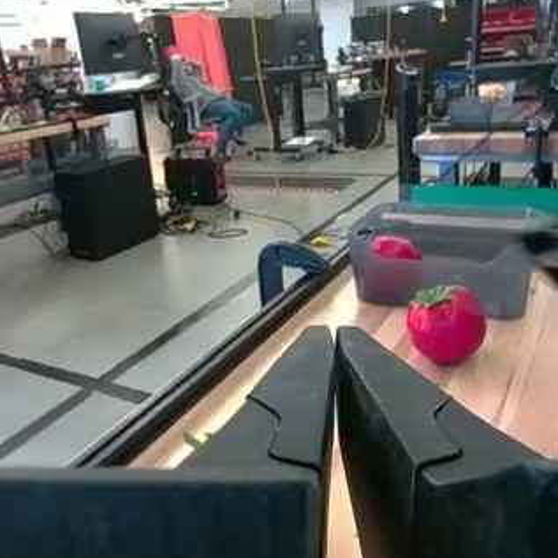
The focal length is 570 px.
object width the red fruit at 444,314: 6.3 cm
the red fruit at 444,314 range from camera: 47.8 cm
